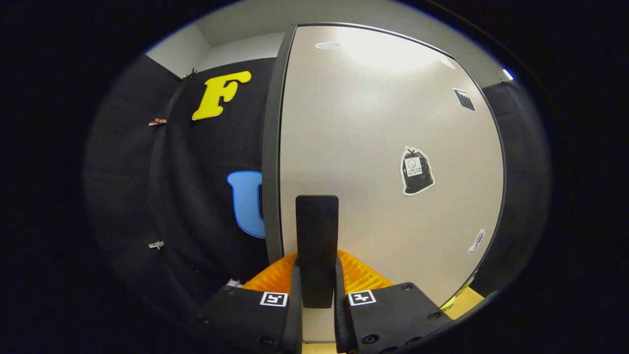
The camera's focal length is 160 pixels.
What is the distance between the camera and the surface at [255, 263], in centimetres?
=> 54.7
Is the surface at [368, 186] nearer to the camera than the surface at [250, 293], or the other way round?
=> surface at [250, 293]
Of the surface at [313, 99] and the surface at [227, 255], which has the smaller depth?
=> surface at [313, 99]
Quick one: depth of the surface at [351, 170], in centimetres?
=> 13.0
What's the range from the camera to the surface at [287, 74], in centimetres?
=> 12.5
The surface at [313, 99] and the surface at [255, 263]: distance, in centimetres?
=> 67.3
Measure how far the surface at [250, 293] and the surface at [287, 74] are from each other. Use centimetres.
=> 20.2
